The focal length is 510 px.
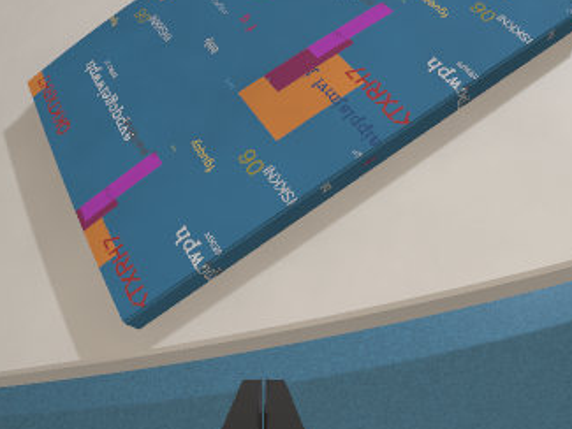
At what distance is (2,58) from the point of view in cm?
30.6

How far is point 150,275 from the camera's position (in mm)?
193

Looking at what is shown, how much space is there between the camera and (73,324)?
208 mm

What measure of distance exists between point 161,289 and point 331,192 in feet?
0.248

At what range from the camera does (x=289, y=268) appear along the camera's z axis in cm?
19.4

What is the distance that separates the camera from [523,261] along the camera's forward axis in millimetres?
172

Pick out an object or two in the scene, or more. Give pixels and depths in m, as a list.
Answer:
- book (275, 90): 0.214 m

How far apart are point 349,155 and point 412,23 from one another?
0.237 feet

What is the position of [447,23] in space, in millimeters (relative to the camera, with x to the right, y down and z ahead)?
(71, -84, 207)

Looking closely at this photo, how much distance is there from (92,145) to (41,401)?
3.935 ft

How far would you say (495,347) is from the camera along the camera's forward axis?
96.5cm

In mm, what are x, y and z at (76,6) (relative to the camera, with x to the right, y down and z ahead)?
(-138, -142, 304)

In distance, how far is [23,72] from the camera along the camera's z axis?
291mm

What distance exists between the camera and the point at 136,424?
1.082 meters
